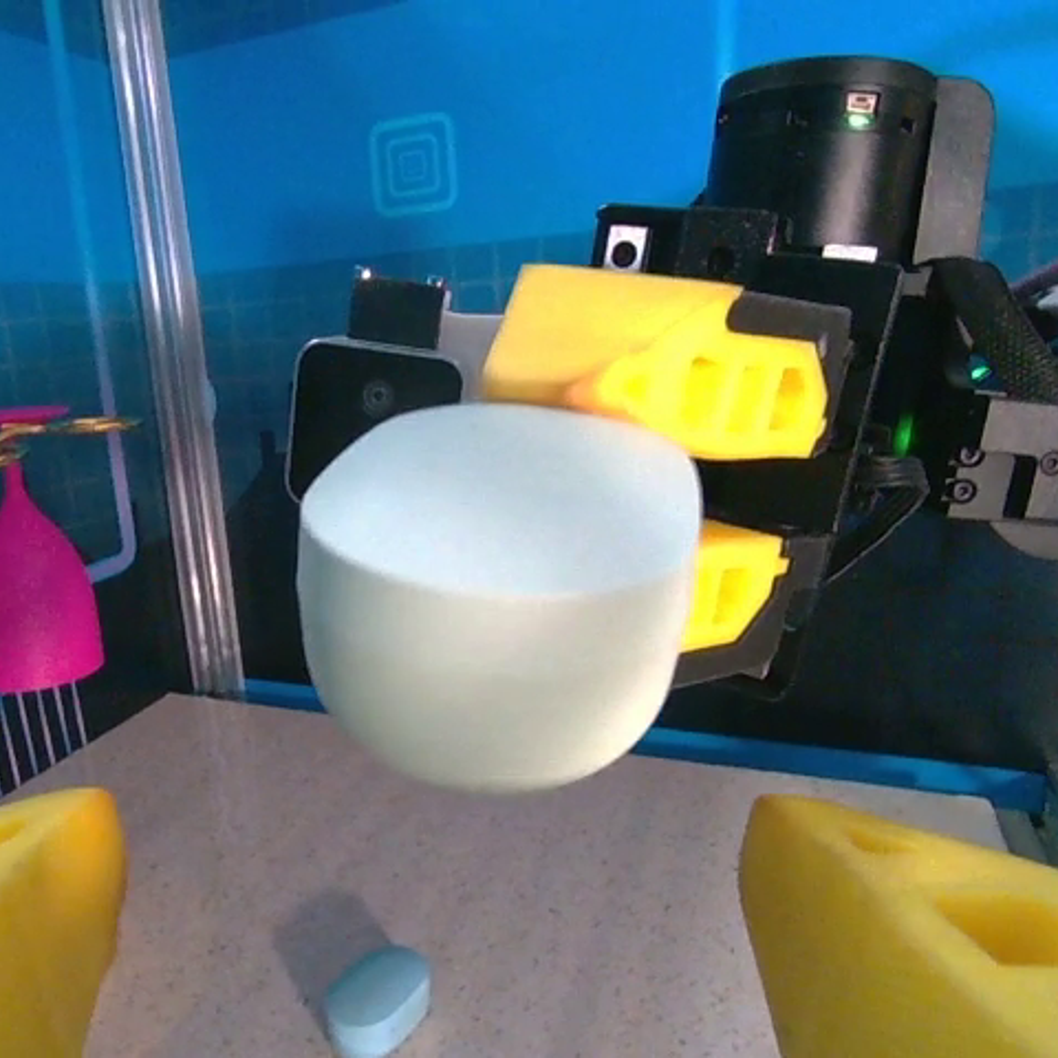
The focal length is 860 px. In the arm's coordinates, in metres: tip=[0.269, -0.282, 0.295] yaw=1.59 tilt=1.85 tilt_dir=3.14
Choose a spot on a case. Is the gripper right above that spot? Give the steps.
Case: at (494, 596)
Spot straight below the gripper: (428, 842)
Offset right in the picture ≈ 0.009 m
Offset up in the picture ≈ -0.005 m (measured in the arm's xy plane; from this camera angle, the point appears above the landing spot)
Picture right, in the arm's axes = (cos(yaw), sin(yaw)) = (cos(1.59), sin(1.59)) = (-0.019, 1.000)
Picture up, in the arm's axes = (-sin(yaw), cos(yaw)) = (-1.000, -0.019)
Move = offset right * picture right + offset up * picture up = 0.009 * (-0.019, 1.000) + (-0.005) * (-1.000, -0.019) = (0.005, 0.009) m
New position = tip + move = (0.269, -0.282) + (0.005, 0.009) = (0.274, -0.273) m
Length of the move = sqrt(0.005^2 + 0.009^2) = 0.010 m
Lined up (within 0.02 m)? 0.010 < 0.02, so yes
